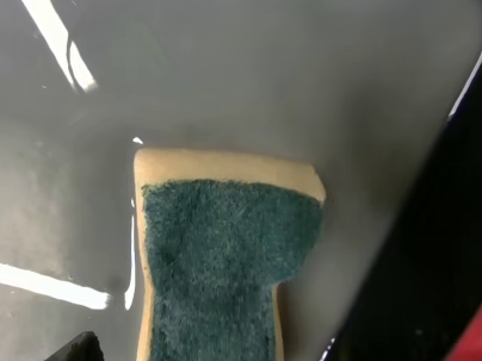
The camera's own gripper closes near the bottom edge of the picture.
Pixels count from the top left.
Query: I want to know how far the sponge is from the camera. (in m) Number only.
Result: 0.099
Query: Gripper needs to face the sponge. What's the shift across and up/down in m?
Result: 0.003 to the right, 0.031 up
